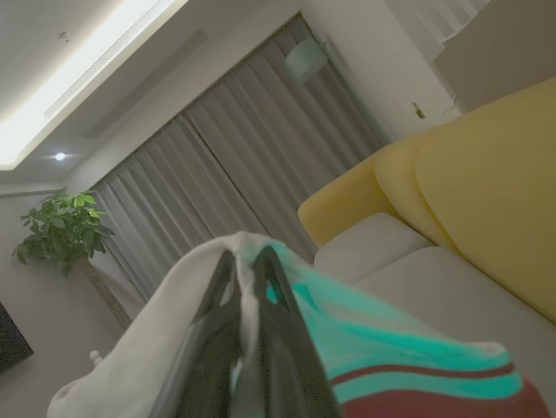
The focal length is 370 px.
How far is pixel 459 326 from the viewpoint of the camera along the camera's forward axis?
29.49 inches

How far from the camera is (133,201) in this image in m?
3.835

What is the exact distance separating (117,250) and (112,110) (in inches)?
58.18

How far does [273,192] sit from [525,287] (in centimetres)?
291.1

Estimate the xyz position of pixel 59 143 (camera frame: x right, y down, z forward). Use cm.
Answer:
(-201.4, -61.0, 329.3)

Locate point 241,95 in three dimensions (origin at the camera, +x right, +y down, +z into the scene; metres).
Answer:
(-0.350, -1.076, 3.583)

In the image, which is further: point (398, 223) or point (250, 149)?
point (250, 149)

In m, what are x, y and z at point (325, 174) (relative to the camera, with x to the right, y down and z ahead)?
(0.433, -0.311, 3.520)

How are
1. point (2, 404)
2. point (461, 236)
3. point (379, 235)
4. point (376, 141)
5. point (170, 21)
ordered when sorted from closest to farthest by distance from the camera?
point (461, 236)
point (379, 235)
point (2, 404)
point (170, 21)
point (376, 141)

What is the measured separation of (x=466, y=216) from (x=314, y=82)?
2.776 meters

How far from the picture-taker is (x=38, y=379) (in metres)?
2.397

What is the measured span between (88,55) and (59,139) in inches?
33.65

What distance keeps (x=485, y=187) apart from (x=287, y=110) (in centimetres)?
294.8

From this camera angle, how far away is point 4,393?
215.2 centimetres

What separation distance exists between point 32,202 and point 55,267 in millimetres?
736

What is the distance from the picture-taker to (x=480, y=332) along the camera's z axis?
0.698 meters

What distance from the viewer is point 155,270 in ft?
12.592

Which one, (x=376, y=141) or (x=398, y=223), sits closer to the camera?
(x=398, y=223)

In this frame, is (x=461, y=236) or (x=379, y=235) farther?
(x=379, y=235)

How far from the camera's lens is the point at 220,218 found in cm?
371.1

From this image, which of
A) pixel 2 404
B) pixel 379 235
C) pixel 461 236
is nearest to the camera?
pixel 461 236

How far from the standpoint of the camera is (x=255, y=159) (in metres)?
3.608

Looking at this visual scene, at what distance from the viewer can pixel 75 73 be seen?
2.873 m
